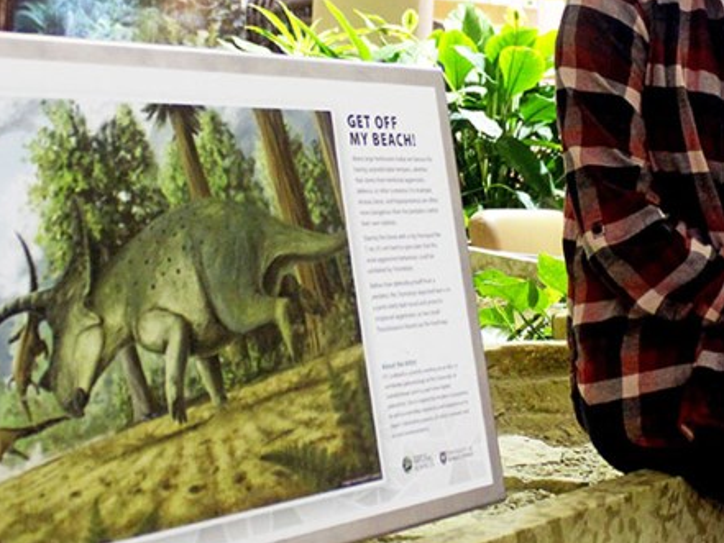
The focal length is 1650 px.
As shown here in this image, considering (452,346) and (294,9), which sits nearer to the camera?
(452,346)

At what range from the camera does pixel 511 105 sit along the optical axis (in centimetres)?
528

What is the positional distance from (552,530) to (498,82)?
11.4 feet

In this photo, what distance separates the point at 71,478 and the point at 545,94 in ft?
13.4

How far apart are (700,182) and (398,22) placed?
305 inches

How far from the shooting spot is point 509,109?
5.27 meters

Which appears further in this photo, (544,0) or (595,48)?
(544,0)

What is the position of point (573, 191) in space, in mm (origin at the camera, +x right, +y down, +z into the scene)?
(281, -106, 2168)

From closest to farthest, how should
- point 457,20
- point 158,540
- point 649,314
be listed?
point 158,540, point 649,314, point 457,20

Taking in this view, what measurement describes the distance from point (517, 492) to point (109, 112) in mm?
1300

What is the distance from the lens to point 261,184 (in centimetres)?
154

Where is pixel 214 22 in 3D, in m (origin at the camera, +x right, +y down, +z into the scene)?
(-1.07, -1.80, 11.88)

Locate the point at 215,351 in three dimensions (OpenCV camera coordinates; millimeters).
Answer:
(-130, 71, 1483)

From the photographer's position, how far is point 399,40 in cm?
716

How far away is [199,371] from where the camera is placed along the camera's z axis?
4.79 ft

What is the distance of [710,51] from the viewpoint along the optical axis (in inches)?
86.9

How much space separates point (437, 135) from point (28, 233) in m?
0.54

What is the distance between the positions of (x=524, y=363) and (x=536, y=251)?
101cm

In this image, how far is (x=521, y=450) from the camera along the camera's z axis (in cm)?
281

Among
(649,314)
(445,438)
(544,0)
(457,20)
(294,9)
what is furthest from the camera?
(544,0)

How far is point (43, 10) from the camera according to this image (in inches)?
429

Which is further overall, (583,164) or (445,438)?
(583,164)

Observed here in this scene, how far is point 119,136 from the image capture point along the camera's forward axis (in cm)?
141
